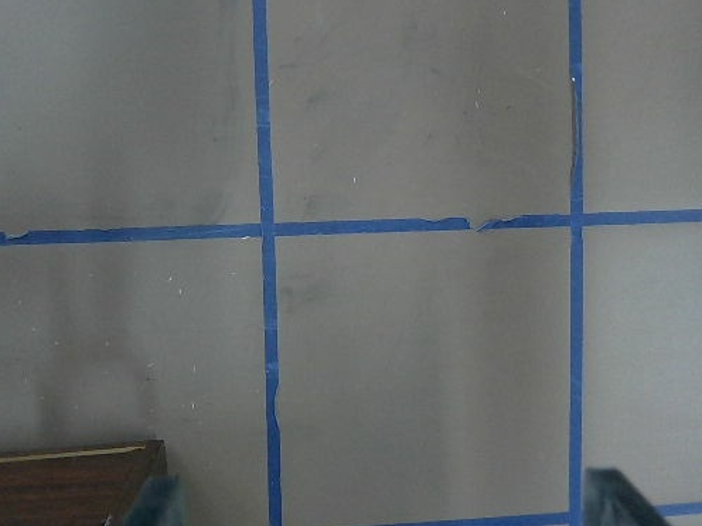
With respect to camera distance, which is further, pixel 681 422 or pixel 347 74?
pixel 681 422

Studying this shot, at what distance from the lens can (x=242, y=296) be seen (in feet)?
1.609

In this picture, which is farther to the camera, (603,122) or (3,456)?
(603,122)

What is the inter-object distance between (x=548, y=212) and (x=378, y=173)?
0.445 feet

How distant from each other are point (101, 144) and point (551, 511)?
1.471 ft

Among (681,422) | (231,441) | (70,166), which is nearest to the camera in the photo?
(70,166)

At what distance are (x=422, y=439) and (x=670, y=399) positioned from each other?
0.203m

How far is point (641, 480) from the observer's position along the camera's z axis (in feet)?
1.774

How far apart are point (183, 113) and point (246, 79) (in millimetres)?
53

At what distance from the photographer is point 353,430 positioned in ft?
1.672

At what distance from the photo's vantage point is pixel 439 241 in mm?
503

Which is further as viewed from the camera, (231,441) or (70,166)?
(231,441)

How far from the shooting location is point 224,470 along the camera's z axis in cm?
50.1

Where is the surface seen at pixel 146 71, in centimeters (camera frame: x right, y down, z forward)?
(-14.8, -13.9, 46.7)

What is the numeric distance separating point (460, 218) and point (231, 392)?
21.8 cm

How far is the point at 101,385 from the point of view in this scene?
1.588 feet

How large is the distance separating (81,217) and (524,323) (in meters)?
0.343

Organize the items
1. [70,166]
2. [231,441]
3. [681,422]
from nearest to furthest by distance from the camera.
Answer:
1. [70,166]
2. [231,441]
3. [681,422]

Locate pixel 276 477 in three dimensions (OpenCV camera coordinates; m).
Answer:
(-0.057, 0.164, 0.506)

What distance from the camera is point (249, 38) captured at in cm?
47.3

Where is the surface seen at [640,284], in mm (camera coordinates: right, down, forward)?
(227, 17, 525)

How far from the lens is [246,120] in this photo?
0.479 metres

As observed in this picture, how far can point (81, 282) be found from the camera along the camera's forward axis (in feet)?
1.560
